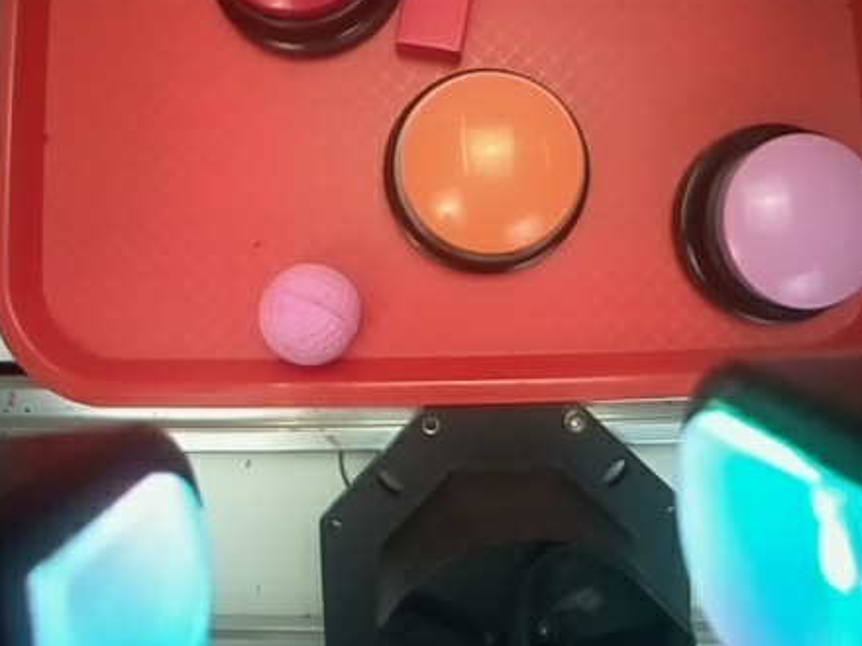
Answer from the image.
- the orange button at pixel x=487, y=165 grasp width (cm): 8.0
- estimated depth of the orange button at pixel x=487, y=165 (cm): 25.2
